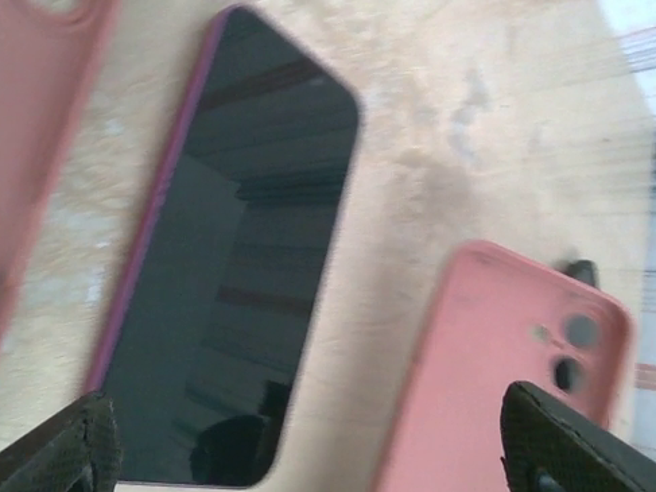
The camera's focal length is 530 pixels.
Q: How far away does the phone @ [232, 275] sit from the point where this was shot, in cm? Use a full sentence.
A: In this image, the depth of the phone @ [232, 275] is roughly 16.6 centimeters.
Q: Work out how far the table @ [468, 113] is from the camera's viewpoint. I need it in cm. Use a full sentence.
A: In camera coordinates, the table @ [468, 113] has a depth of 29.0 centimeters.
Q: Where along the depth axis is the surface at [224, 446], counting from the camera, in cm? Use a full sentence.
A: The distance from the camera to the surface at [224, 446] is 16.4 centimeters.
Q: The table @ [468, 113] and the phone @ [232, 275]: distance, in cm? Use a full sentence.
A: distance from the table @ [468, 113] to the phone @ [232, 275] is roughly 18.3 centimeters
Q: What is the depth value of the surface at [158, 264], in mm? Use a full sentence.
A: The distance from the camera to the surface at [158, 264] is 147 millimeters.
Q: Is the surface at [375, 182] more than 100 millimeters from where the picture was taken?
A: yes
